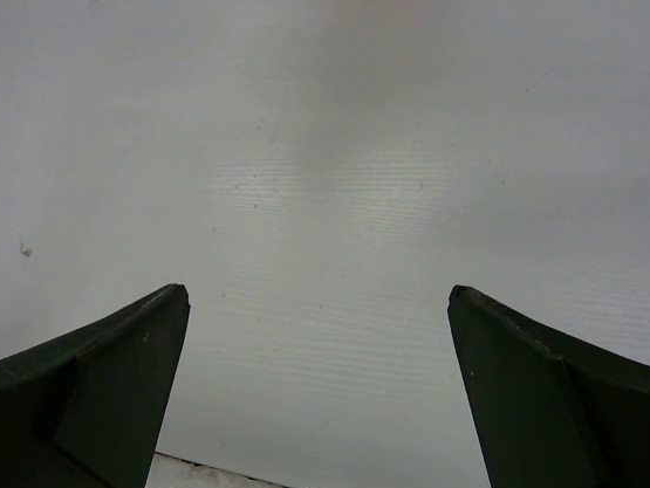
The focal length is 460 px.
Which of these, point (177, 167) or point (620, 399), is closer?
point (620, 399)

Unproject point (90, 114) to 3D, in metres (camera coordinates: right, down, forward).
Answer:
(-0.227, -0.126, 0.436)

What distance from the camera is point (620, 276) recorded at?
0.919 feet

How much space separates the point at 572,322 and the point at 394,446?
13.5 centimetres

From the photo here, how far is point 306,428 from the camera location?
1.034ft

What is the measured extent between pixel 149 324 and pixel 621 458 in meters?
0.10

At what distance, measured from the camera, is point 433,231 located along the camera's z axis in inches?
12.53

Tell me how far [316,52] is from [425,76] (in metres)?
0.10

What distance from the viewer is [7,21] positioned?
1.656ft

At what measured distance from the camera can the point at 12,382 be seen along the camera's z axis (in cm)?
7.2

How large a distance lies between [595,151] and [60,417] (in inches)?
12.79

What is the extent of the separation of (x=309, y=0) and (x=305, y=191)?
0.569 ft

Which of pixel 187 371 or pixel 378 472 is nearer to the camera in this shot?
pixel 378 472

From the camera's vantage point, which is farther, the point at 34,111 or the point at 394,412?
the point at 34,111

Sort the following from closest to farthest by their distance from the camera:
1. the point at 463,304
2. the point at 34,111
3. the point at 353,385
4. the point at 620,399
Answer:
1. the point at 620,399
2. the point at 463,304
3. the point at 353,385
4. the point at 34,111

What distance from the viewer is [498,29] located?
1.101ft

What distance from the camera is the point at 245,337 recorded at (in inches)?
13.46

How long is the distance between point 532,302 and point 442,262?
6.0 centimetres

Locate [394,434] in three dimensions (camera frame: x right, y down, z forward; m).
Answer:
(0.044, 0.122, 0.298)

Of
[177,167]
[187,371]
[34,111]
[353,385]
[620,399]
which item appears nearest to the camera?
[620,399]

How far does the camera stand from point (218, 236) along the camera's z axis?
1.201 ft

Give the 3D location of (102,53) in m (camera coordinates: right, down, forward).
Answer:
(-0.223, -0.191, 0.450)

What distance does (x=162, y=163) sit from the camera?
1.306ft
